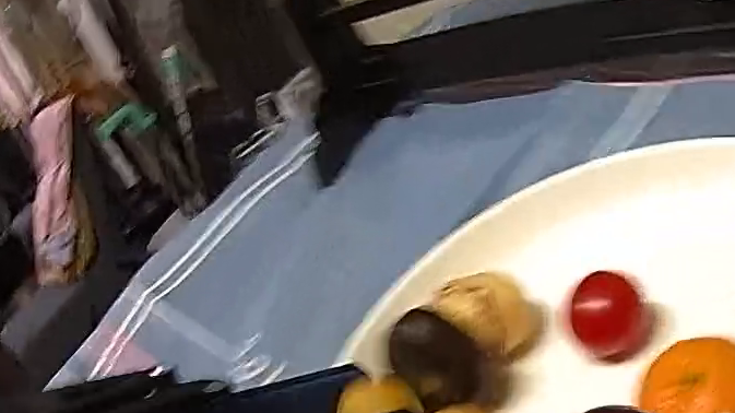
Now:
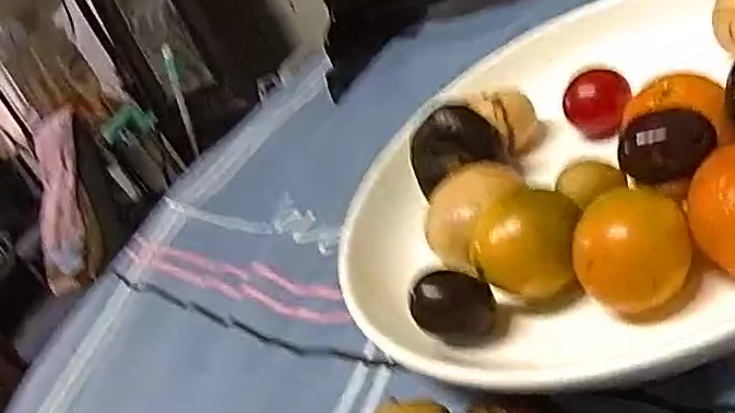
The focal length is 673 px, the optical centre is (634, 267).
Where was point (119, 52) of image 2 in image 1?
[123, 44]
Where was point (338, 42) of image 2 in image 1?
[326, 112]
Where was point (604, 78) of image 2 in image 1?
[619, 288]
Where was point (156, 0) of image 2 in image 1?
out of view
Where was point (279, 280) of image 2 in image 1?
out of view
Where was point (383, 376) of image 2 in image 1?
out of view
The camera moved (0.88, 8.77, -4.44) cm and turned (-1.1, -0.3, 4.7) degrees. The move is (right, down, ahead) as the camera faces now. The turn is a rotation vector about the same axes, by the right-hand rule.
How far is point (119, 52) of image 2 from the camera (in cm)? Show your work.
In image 1: (123, 44)
Lens distortion: too large to triangulate
Depth by eye ≈ 146.4 cm
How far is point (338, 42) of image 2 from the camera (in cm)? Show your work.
In image 1: (326, 112)
Lens distortion: too large to triangulate
Depth by eye ≈ 52.0 cm
